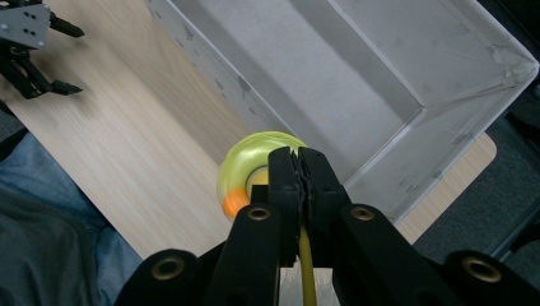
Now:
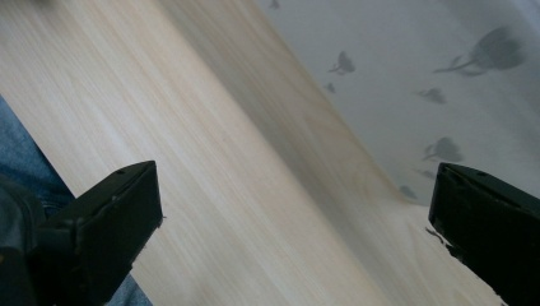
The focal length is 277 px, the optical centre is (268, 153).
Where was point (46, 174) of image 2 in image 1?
[84, 206]
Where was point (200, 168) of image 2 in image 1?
[186, 197]
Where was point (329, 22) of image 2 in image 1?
[249, 117]
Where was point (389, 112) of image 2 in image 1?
hidden
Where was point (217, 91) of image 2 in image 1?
[193, 147]
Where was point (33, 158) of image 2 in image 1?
[76, 197]
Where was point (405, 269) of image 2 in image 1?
hidden
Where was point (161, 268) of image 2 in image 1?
hidden
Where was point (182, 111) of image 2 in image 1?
[172, 162]
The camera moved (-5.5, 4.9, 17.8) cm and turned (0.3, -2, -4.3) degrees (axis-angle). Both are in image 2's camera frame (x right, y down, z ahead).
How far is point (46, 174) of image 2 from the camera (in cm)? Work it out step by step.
Match in image 1: (84, 206)
Lens distortion: small
With the camera's turn undone = (84, 206) rotated by (-0.3, 2, 4.3) degrees = (94, 193)
Shift in x = 94 - 46 = 48 px
Pixels from centre = 94 - 268 = -174 px
Depth = (focal length * move right - pixels from centre * move ahead) / shift = (277 * (-5.5) - (-174) * 17.8) / 48 = (-1523.5 - (-3097.2)) / 48 = 1573.7 / 48 = 32.8 cm
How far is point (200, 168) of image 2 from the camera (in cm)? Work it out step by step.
Match in image 1: (186, 197)
Lens distortion: small
With the camera's turn undone = (186, 197) rotated by (-0.3, 2, 4.3) degrees = (193, 192)
Shift in y = 192 - 168 = 24 px
Pixels from centre = 192 - 153 = 39 px
Depth = (focal length * move down - pixels from centre * move ahead) / shift = (277 * 4.9 - 39 * 17.8) / 24 = (1357.3 - 694.2) / 24 = 663.1 / 24 = 27.6 cm
